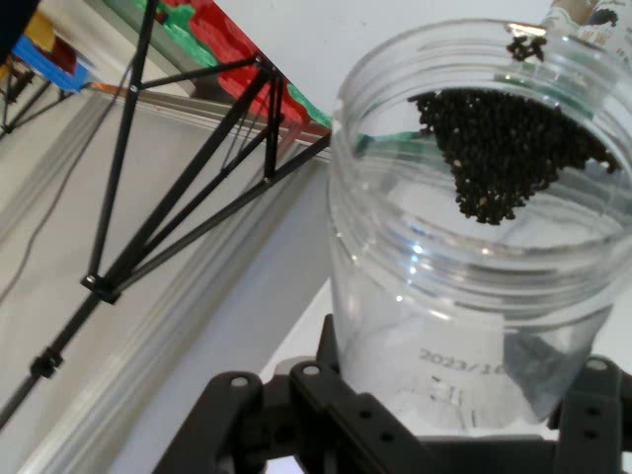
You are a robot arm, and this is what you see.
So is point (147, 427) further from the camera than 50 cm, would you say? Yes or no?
Yes
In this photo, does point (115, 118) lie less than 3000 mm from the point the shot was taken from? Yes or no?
Yes
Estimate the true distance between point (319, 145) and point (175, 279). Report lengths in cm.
50.3 cm
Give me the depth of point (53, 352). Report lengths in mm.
803 mm
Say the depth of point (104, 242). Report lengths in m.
0.859 m
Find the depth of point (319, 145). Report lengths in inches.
33.0 in
